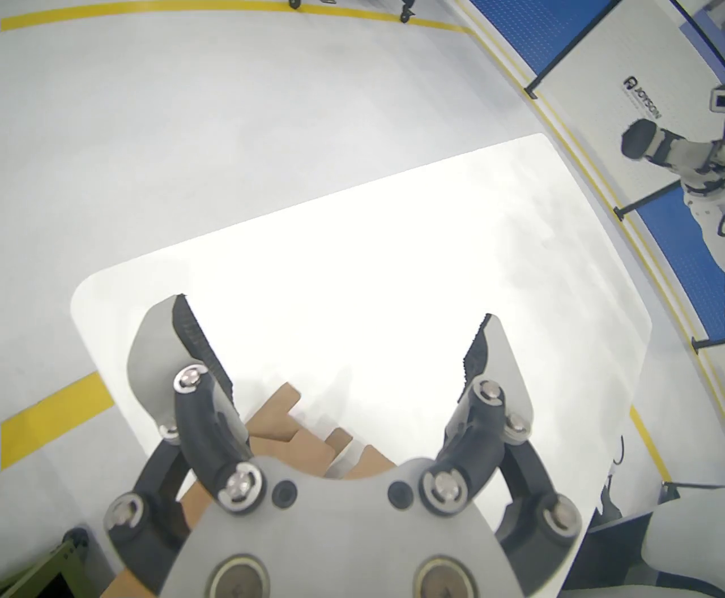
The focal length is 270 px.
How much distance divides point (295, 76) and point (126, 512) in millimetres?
1693

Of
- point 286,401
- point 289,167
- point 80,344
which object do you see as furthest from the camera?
point 289,167

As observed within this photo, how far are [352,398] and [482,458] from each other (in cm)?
20.2

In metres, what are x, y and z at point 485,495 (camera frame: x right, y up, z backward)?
(0.157, -0.217, -0.294)

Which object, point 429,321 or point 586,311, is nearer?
point 429,321

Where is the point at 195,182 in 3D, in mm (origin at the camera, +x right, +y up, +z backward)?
(-525, 422, -918)

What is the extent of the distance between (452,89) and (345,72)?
891mm

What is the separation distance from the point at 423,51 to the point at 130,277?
2.59 metres

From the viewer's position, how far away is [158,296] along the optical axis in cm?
22.0

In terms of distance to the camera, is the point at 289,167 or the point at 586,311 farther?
the point at 289,167

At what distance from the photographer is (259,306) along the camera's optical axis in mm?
249

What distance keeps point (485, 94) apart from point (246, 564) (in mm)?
2843

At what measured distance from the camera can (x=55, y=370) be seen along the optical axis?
629mm

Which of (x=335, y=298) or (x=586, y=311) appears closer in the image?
(x=335, y=298)

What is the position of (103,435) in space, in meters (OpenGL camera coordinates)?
(-0.598, -0.325, -0.627)

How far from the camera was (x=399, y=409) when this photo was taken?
278mm

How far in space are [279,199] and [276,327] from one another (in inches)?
35.74

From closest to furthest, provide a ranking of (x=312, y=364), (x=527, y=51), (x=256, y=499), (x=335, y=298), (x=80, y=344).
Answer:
(x=256, y=499)
(x=312, y=364)
(x=335, y=298)
(x=80, y=344)
(x=527, y=51)

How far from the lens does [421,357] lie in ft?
1.02

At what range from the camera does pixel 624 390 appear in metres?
0.50

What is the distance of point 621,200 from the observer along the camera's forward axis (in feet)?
7.57

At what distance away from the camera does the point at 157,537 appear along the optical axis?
0.197 ft

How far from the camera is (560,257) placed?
20.75 inches
